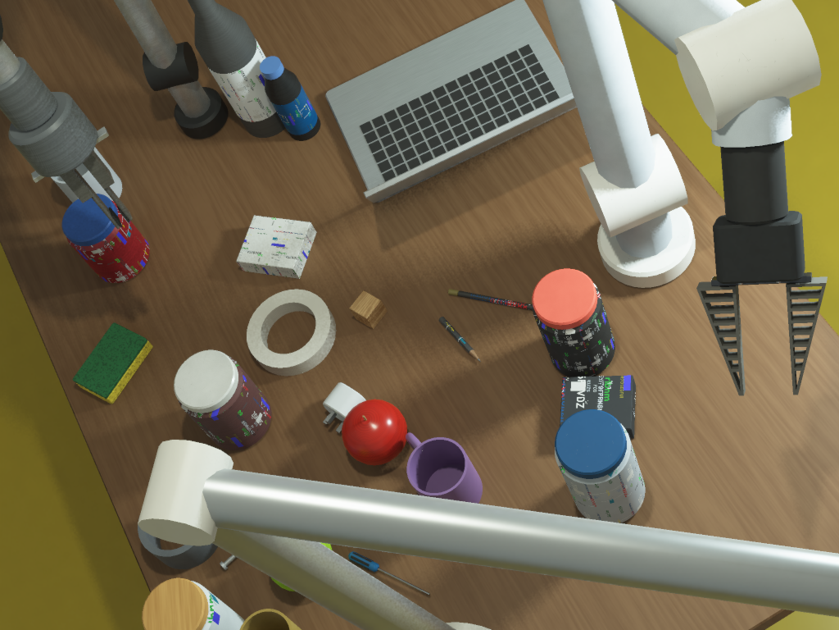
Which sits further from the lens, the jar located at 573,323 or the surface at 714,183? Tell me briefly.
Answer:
the surface at 714,183
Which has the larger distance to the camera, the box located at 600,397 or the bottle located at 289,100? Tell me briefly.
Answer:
The bottle.
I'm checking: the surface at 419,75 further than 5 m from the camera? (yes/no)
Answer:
no
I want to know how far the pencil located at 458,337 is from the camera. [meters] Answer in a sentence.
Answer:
Its depth is about 1.79 m.
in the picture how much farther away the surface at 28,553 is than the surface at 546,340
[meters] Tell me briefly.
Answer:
Close to 0.94 m.
